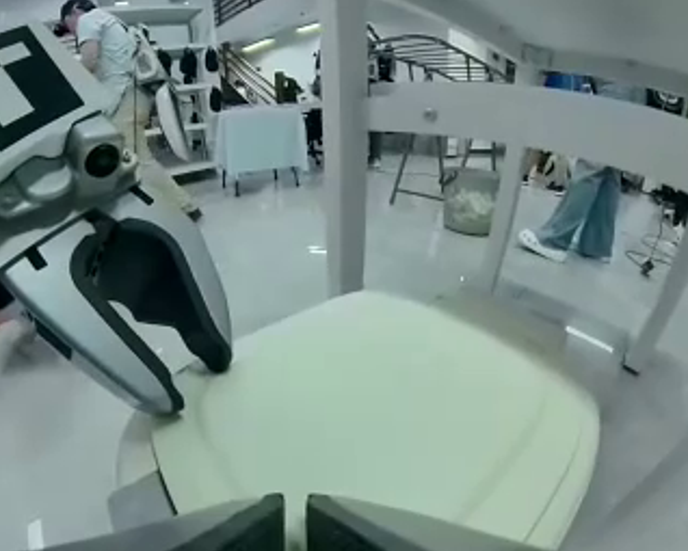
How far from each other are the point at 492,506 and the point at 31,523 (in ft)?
2.580

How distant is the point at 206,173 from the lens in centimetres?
352.2

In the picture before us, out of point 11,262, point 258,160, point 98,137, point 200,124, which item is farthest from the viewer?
point 200,124

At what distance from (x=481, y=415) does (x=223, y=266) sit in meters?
1.360

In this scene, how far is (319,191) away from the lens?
268.6 centimetres

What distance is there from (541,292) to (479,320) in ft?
3.925

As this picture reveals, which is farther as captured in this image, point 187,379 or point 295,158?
point 295,158

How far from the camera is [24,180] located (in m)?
0.107

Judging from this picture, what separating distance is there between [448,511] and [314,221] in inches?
74.27

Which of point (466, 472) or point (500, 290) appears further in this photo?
point (500, 290)

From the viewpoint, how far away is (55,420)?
0.566m

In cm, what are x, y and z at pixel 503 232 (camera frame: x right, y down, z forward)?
(50.5, -14.7, 102.2)

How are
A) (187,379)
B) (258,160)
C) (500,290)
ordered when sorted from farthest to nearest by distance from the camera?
1. (258,160)
2. (500,290)
3. (187,379)

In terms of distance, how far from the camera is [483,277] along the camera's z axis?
110.1 cm

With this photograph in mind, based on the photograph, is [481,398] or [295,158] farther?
[295,158]

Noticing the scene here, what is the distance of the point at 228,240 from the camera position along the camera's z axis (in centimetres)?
165.1

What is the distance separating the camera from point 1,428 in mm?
505

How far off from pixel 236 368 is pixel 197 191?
10.421ft

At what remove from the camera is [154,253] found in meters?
0.169

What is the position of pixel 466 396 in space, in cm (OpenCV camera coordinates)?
(6.2, 5.8, 15.3)

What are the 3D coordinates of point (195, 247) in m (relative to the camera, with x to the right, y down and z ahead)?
(-0.084, -0.018, 0.177)

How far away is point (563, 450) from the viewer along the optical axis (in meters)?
0.138

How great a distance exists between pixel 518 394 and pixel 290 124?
2.796 metres
